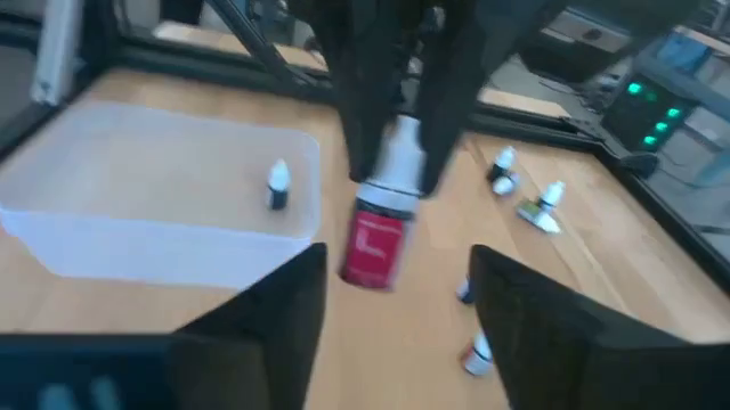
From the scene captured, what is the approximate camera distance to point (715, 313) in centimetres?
36.9

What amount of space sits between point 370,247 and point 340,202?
261mm

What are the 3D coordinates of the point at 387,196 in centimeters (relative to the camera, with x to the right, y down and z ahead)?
(0.6, -0.2, 10.2)

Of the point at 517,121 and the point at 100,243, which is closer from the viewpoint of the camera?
the point at 100,243

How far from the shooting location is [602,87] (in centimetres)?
344.8

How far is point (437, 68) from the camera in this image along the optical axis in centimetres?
11.2

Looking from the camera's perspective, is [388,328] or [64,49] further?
[64,49]

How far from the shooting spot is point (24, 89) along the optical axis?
38.2 centimetres

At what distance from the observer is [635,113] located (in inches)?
117.44

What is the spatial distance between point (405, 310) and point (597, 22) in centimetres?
22.3

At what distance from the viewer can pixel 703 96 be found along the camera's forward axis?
2.648m

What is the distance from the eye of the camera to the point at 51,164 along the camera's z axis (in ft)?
0.800

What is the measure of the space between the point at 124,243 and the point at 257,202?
129 millimetres

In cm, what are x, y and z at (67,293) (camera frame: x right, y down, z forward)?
(-19.4, 5.9, 23.8)

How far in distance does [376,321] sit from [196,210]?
17.9cm

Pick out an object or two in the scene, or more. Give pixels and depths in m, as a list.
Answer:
- tiny food coloring bottle (373,244): 0.106 m

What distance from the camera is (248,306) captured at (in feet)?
0.224

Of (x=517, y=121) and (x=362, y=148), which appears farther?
(x=517, y=121)
